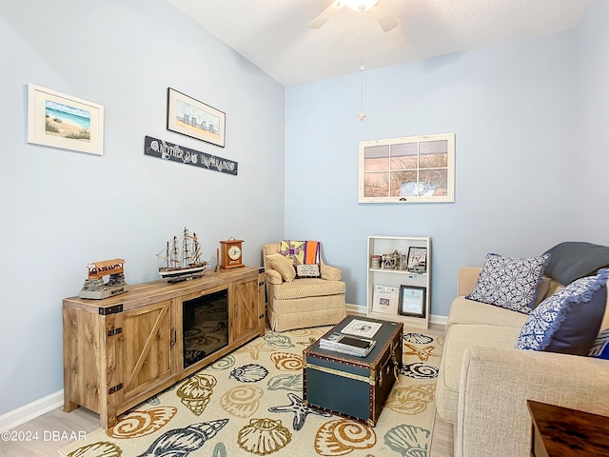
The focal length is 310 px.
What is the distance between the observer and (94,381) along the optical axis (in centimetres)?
173

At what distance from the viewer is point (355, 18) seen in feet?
8.93

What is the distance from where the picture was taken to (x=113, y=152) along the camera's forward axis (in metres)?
2.18

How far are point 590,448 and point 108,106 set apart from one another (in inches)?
108

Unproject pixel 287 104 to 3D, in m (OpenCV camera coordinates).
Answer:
(-0.22, -1.64, 4.16)

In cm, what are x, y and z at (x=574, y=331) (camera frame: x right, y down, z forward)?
(94, 36, 109)

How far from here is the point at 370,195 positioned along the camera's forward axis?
12.1 feet

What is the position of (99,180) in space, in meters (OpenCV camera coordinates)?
(-1.37, -0.32, 2.10)

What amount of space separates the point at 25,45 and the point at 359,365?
2.53 m

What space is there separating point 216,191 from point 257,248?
2.98ft

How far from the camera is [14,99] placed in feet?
5.57

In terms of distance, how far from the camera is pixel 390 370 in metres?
1.98

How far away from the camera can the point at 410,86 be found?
3.50 metres

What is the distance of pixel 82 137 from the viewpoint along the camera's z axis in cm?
199

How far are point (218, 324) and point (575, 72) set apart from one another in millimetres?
3821

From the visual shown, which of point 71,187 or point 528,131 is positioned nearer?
point 71,187

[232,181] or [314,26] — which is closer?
[314,26]

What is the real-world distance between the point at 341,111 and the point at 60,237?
3.12 m

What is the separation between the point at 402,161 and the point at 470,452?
2.95 meters

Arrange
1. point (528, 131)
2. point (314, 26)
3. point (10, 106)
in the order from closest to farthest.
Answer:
point (10, 106)
point (314, 26)
point (528, 131)

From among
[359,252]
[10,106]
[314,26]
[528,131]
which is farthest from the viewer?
[359,252]

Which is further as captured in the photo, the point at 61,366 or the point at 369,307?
the point at 369,307

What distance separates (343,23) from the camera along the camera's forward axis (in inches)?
110
